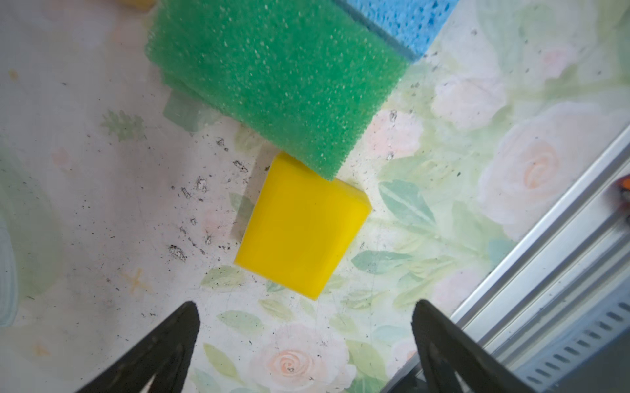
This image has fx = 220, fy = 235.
Which is closer to your fingertips, the green-topped sponge at (281, 62) or the plain yellow foam sponge at (309, 215)? Use a full sentence. Relative to the fingertips, the closer of the green-topped sponge at (281, 62) and the plain yellow foam sponge at (309, 215) is the plain yellow foam sponge.
